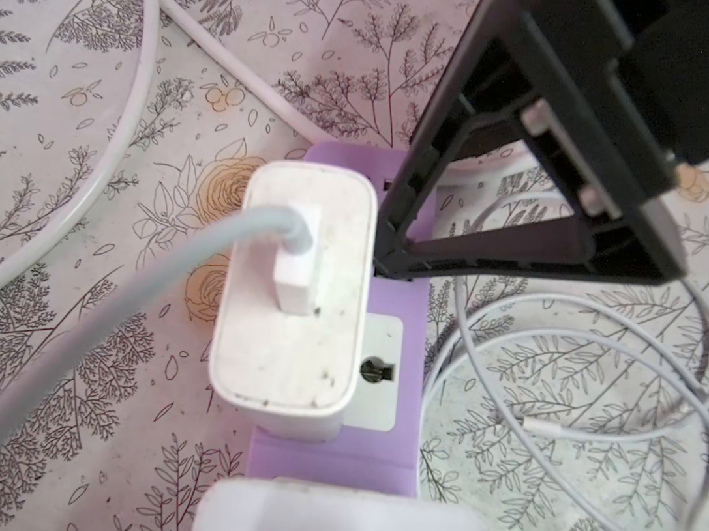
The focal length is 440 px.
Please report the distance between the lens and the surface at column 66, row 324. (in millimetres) The camera is 162 mm from the surface at column 66, row 324.
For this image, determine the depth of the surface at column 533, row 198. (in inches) Maybe 7.7 in.
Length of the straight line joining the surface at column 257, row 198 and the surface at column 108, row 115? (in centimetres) Straight line: 15.3 cm.
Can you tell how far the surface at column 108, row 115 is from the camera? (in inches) 7.9 in from the camera.
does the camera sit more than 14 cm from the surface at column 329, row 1 yep
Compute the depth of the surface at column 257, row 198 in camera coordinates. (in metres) 0.090 m, roughly.
